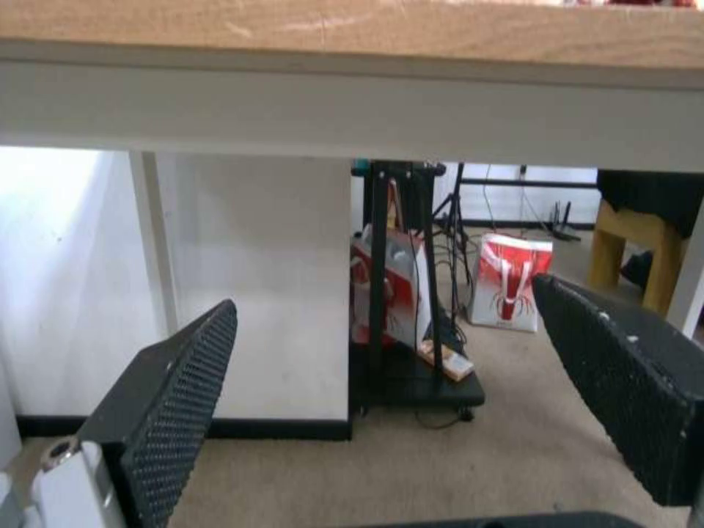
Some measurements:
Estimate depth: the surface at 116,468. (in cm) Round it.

6

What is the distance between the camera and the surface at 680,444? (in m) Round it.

0.07

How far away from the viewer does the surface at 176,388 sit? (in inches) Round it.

3

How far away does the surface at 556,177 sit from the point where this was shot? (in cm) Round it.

283

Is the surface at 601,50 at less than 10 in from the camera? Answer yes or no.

Yes.

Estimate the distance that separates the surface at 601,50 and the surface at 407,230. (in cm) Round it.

105

